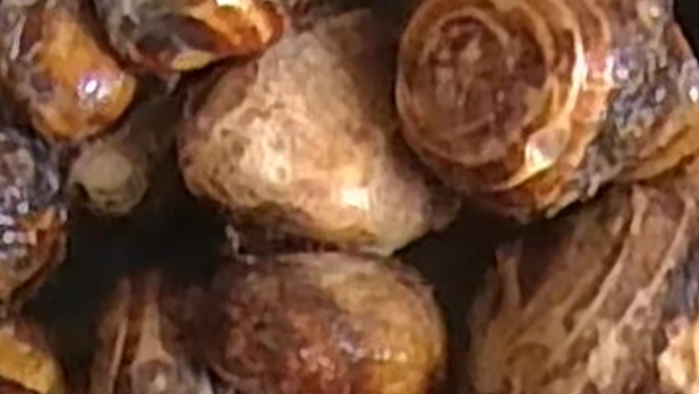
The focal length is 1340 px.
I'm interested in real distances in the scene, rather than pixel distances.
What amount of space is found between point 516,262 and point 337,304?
3.0cm

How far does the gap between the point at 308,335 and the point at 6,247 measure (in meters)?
0.054

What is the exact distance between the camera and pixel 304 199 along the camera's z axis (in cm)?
19.9

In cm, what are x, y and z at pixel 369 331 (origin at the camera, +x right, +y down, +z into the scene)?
(0.3, 1.9, 18.9)

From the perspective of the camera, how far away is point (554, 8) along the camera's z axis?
18.6 cm

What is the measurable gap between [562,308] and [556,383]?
0.010 metres

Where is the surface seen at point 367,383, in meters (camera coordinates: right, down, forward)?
(0.003, 0.026, 0.190)

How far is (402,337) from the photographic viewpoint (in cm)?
19.3

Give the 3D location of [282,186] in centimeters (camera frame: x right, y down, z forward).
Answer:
(-1.0, -0.2, 19.8)

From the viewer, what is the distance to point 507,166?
191 millimetres

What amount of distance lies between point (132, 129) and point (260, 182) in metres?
0.034

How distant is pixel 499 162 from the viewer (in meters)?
0.192

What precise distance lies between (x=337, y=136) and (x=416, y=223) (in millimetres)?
20

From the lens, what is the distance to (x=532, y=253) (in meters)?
0.201

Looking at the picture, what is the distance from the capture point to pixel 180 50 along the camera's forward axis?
19.7 cm

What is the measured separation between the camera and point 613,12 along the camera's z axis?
188mm

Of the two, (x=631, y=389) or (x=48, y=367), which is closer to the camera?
(x=631, y=389)

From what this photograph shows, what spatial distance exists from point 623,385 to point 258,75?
0.228 ft

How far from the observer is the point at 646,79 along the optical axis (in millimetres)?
190
